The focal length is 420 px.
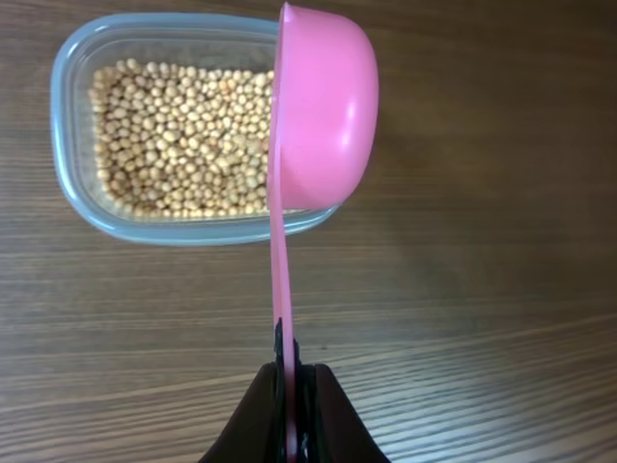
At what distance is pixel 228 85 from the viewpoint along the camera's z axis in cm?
26.1

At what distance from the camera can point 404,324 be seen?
338 millimetres

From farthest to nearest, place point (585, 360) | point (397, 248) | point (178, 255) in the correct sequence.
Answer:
1. point (585, 360)
2. point (397, 248)
3. point (178, 255)

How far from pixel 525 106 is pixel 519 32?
2.59 inches

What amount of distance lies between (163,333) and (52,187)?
0.12 meters

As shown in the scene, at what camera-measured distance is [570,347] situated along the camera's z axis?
15.43 inches

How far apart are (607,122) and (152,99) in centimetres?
41.6

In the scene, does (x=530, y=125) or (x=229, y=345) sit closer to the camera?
(x=229, y=345)

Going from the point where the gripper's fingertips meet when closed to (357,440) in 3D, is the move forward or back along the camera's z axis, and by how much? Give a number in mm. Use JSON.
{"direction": "back", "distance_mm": 34}

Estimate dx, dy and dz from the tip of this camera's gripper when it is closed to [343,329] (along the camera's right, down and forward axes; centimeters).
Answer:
(3.0, 4.1, 22.7)

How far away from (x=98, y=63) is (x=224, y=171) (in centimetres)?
9.0

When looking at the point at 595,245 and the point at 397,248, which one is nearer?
the point at 397,248

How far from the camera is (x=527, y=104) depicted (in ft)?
1.24

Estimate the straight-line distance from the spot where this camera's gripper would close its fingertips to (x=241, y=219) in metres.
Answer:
0.14

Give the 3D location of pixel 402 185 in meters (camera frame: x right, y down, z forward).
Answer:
(0.076, -0.037, 0.338)

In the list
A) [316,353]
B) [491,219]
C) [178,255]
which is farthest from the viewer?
[491,219]

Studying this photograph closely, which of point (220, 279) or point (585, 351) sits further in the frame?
point (585, 351)

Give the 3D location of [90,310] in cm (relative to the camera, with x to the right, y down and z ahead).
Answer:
(-14.3, 5.2, 26.7)

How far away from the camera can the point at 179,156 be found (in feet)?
0.83

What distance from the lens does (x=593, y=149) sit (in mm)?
402

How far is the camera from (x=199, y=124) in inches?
10.27

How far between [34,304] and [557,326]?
42.5cm

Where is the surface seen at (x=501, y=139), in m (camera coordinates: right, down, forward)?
(0.169, -0.081, 0.369)

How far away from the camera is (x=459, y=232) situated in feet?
1.16

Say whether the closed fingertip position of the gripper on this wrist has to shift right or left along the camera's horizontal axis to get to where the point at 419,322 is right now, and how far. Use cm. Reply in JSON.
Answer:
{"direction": "right", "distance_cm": 9.3}

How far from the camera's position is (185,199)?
0.25 meters

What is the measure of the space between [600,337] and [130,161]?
1.448 feet
